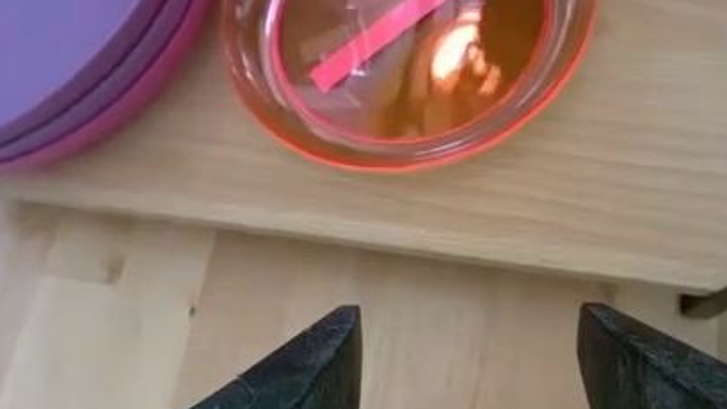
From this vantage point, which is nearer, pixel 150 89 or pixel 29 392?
pixel 150 89

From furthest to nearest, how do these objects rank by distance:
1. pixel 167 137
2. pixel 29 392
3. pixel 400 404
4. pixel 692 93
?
pixel 29 392, pixel 167 137, pixel 400 404, pixel 692 93

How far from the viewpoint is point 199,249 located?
0.294 meters

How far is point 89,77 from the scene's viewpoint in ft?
0.752

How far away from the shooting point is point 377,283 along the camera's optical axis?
0.865 ft

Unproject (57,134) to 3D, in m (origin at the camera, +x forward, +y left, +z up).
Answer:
(0.243, 0.121, 0.028)

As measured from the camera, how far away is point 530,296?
243mm

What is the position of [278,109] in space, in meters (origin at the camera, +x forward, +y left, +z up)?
(0.245, 0.034, 0.039)

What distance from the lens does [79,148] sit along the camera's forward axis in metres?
0.259

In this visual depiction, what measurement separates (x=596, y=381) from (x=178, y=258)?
24.2 centimetres

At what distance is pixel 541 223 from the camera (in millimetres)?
210

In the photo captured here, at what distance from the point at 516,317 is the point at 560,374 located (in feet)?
0.098

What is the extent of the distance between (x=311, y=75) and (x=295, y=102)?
0.049 ft

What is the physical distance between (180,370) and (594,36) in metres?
0.236

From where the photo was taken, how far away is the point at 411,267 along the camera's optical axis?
0.860 ft

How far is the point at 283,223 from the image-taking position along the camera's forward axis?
9.41 inches

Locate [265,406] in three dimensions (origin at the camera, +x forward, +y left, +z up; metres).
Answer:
(0.067, 0.011, -0.023)

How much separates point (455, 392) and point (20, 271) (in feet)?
0.781

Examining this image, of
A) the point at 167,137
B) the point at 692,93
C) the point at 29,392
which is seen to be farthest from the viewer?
the point at 29,392

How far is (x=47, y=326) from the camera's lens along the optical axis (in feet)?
0.996

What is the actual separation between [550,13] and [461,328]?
0.136 meters

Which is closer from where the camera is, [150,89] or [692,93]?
[692,93]
